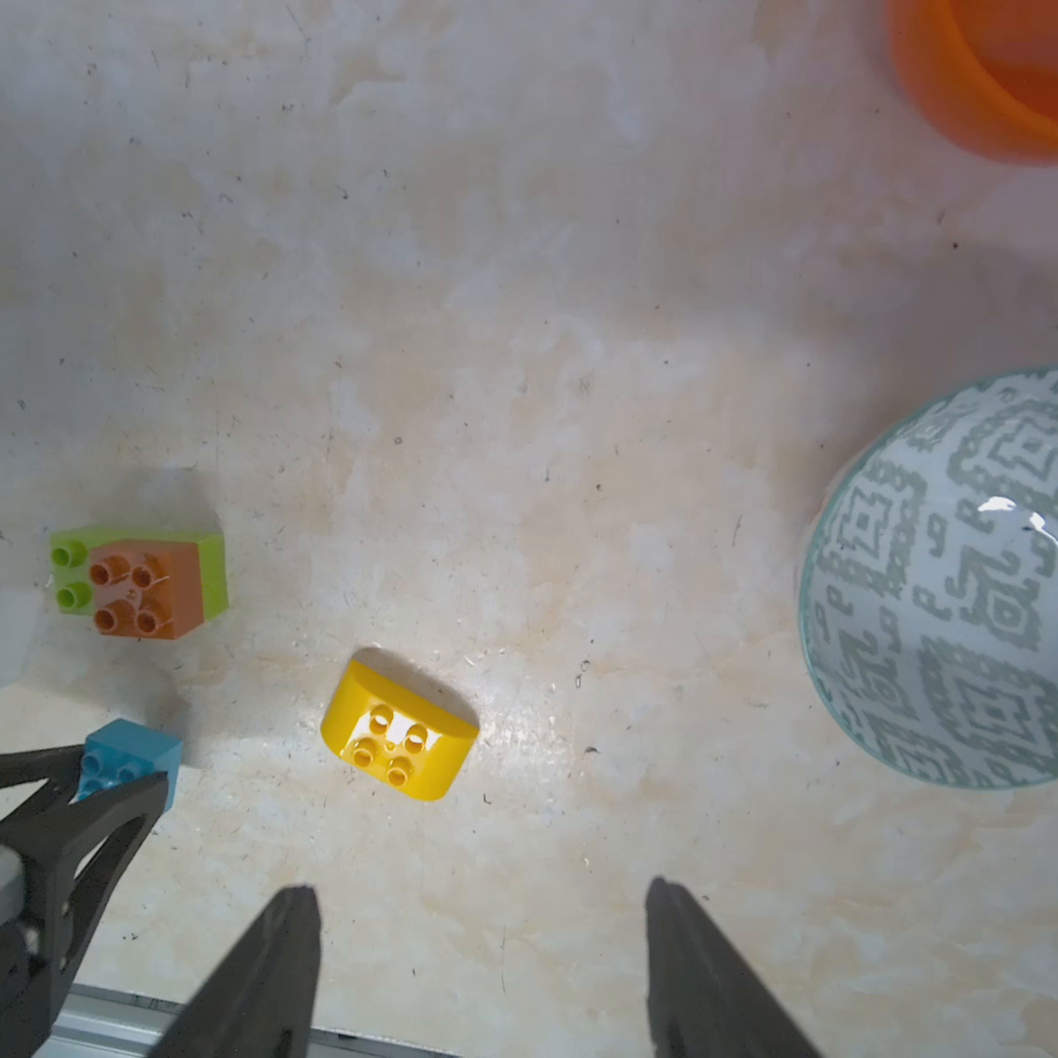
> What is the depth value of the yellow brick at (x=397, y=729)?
9.4 inches
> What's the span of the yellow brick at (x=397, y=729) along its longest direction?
2.3 inches
